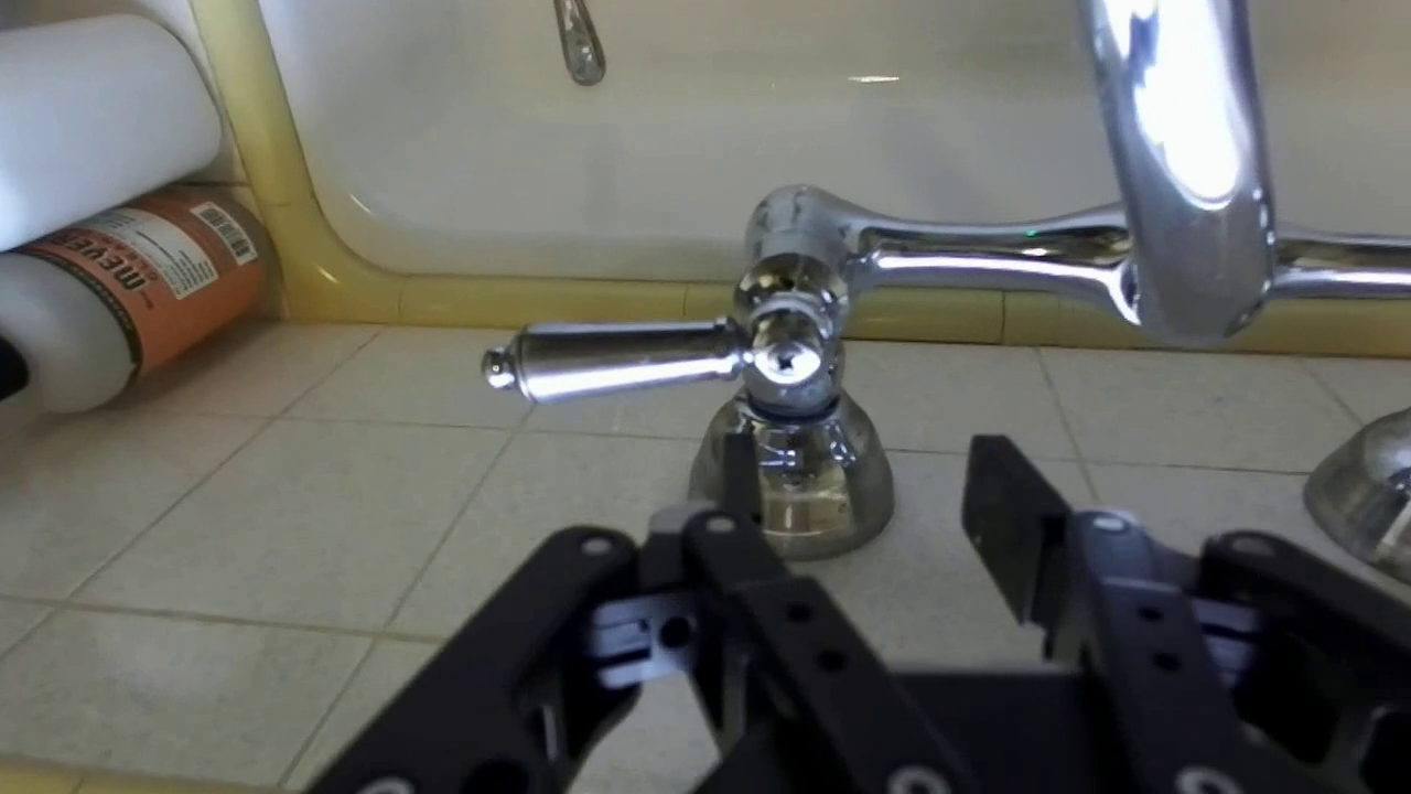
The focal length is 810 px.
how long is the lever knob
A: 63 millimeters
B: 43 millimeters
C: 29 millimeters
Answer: A
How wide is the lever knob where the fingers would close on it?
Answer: 16 millimeters.
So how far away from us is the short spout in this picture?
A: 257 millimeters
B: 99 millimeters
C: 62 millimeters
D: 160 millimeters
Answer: D
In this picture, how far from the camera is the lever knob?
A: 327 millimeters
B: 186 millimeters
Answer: B
